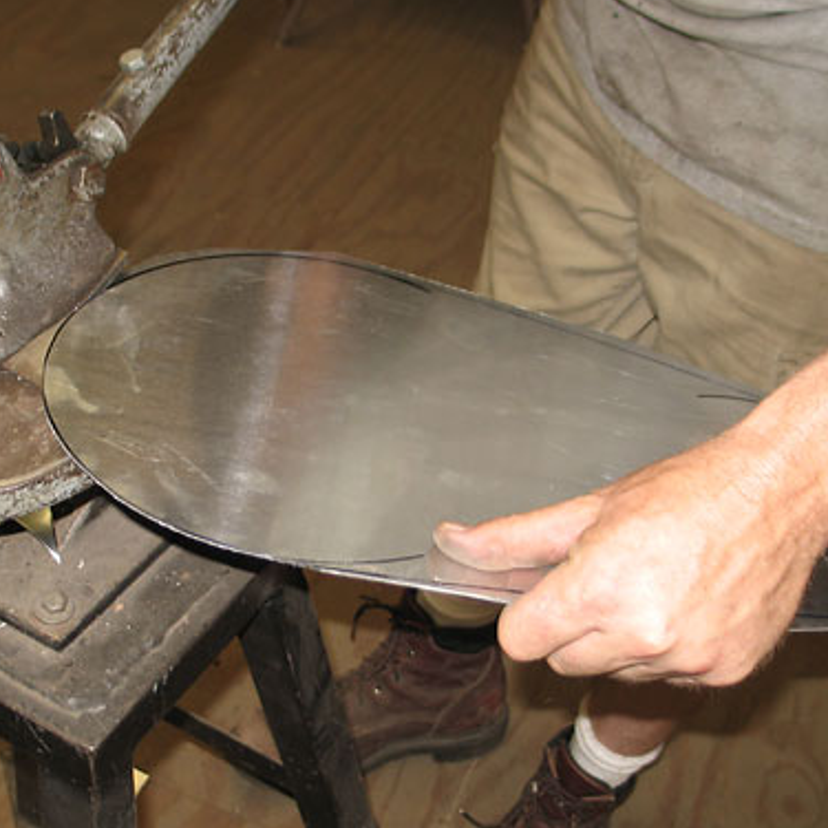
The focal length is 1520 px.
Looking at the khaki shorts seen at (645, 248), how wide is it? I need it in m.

Around 0.463 m, I'd say.

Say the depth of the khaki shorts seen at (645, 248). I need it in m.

1.428 m.

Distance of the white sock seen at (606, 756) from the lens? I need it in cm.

It's about 160.7 cm away.

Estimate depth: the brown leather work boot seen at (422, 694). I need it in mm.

Estimated at 1813 mm.

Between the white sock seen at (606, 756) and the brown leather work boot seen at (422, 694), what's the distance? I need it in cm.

27.9 cm or so.

